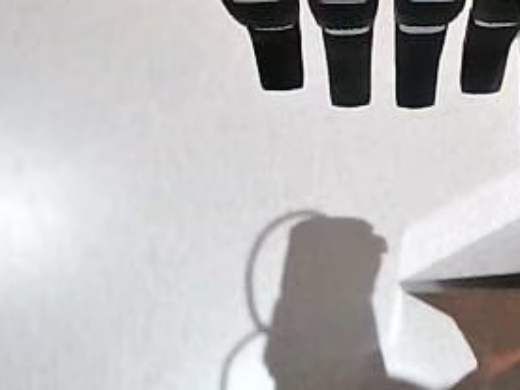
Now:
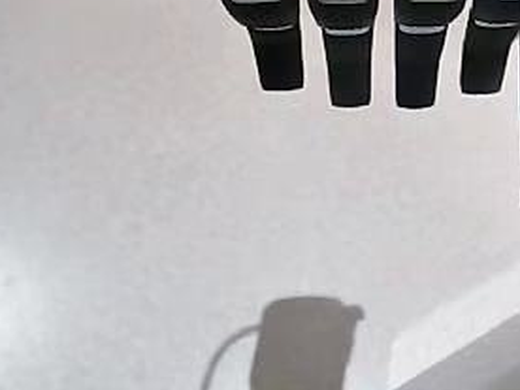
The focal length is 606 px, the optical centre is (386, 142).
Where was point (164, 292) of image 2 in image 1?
[174, 180]
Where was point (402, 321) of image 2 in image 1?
[414, 212]
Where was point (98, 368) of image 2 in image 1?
[111, 251]
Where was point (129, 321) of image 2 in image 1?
[139, 207]
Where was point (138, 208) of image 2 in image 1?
[145, 96]
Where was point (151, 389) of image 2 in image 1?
[164, 272]
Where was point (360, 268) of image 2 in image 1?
[372, 160]
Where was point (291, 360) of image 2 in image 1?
[302, 248]
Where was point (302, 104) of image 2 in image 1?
out of view
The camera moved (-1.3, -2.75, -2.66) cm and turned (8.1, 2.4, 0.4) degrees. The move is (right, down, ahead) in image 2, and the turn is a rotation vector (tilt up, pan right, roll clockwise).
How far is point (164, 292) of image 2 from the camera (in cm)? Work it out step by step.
Same point in image 1: (174, 180)
Lens distortion: small
With the camera's turn undone = (174, 180) rotated by (-8.1, -2.4, -0.4) degrees = (141, 270)
Parallax in x = 141 − 164 = -23 px
Pixels from centre = 141 − 386 = -245 px
Depth = (focal length × move right − pixels from centre × move ahead) ÷ parallax = (606 × (-1.3) − (-245) × (-2.66)) ÷ (-23) = (-787.8 − 651.7) ÷ (-23) = -1439.5 ÷ (-23) = 62.6 cm
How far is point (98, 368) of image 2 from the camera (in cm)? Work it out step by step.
Same point in image 1: (111, 251)
Lens distortion: small
With the camera's turn undone = (111, 251) rotated by (-8.1, -2.4, -0.4) degrees = (70, 348)
Parallax in x = 70 − 98 = -28 px
Pixels from centre = 70 − 386 = -316 px
Depth = (focal length × move right − pixels from centre × move ahead) ÷ parallax = (606 × (-1.3) − (-316) × (-2.66)) ÷ (-28) = (-787.8 − 840.56) ÷ (-28) = -1628.36 ÷ (-28) = 58.2 cm
